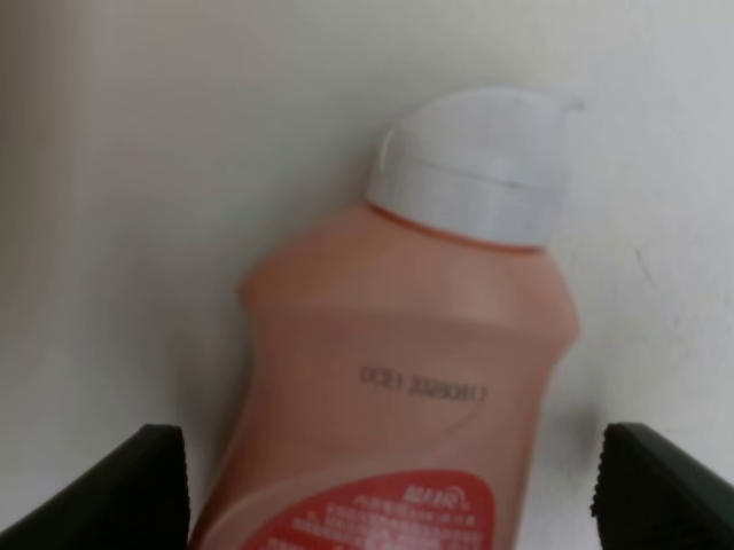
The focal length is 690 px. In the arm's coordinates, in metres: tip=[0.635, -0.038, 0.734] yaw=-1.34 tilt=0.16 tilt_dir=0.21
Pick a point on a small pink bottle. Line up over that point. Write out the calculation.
Small pink bottle: pixel (414, 321)
Where the gripper would land: (393, 448)
Error right in the image ~ 0.002 m
Error up in the image ~ 0.033 m
Image right, in the arm's axes = (cos(yaw), sin(yaw)) = (cos(-1.34), sin(-1.34)) = (0.229, -0.973)
Image up, in the arm's axes = (-sin(yaw), cos(yaw)) = (0.973, 0.229)
Move = error right * image right + error up * image up = 0.002 * (0.229, -0.973) + 0.033 * (0.973, 0.229) = (0.033, 0.006) m
Target = tip + move = (0.635, -0.038) + (0.033, 0.006) = (0.668, -0.032) m
Length of the move = sqrt(0.033**2 + 0.006**2) = 0.034 m
Lined up before moving (within 0.02 m)? 0.034 >= 0.02, so no
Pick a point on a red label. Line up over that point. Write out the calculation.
Red label: pixel (408, 510)
Where the gripper would land: (393, 448)
Error right in the image ~ 0.002 m
Error up in the image ~ 0.007 m (as if seen from straight overhead; perspective puts the point's pixel below the landing spot)
Image right, in the arm's axes = (cos(yaw), sin(yaw)) = (cos(-1.34), sin(-1.34)) = (0.229, -0.973)
Image up, in the arm's axes = (-sin(yaw), cos(yaw)) = (0.973, 0.229)
Move = error right * image right + error up * image up = 0.002 * (0.229, -0.973) + 0.007 * (0.973, 0.229) = (0.007, 0.000) m
Target = tip + move = (0.635, -0.038) + (0.007, 0.000) = (0.642, -0.038) m
Length of the move = sqrt(0.007**2 + 0.000**2) = 0.007 m
Lined up before moving (within 0.02 m)? 0.007 < 0.02, so yes
